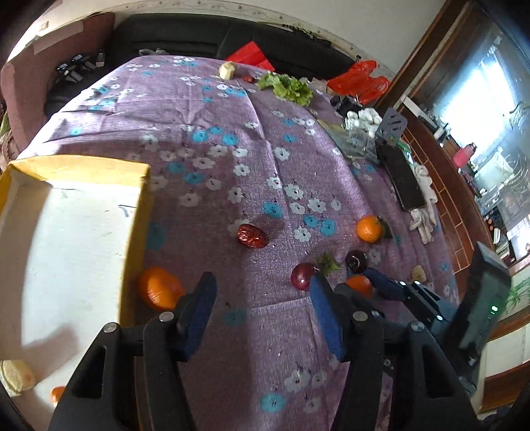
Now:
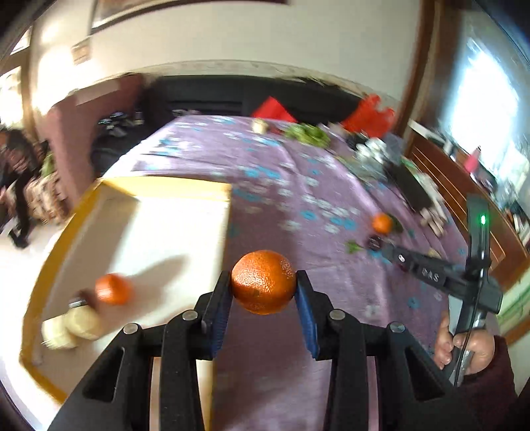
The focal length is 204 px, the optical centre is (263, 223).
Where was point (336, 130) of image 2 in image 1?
[321, 88]
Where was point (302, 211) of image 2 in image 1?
[262, 203]
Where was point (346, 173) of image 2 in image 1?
[330, 146]
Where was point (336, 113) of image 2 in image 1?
[323, 71]
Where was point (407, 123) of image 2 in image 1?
[399, 97]
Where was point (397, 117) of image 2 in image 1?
[390, 89]
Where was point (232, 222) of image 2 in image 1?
[157, 222]
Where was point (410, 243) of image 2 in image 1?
[397, 256]
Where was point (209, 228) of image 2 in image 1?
[124, 233]
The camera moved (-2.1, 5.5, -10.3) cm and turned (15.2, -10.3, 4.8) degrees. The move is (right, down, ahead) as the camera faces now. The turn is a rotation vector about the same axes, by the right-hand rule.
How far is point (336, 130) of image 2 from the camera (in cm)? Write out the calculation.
Match in image 1: (321, 88)
Lens distortion: too large to triangulate
Depth by eye ≈ 109.8 cm
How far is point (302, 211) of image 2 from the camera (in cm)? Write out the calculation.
Match in image 1: (262, 203)
Lens distortion: small
Without the rotation = (262, 203) rotated by (-15.2, 10.3, -4.8) degrees = (300, 256)
Disparity in y = 256 - 211 = 45 px
Pixels from centre = 256 - 223 = 33 px
Depth = (focal length * move down - pixels from centre * move ahead) / disparity = (204 * 5.5 - 33 * (-10.3)) / 45 = (1122 - (-339.9)) / 45 = 1461.9 / 45 = 32.5 cm
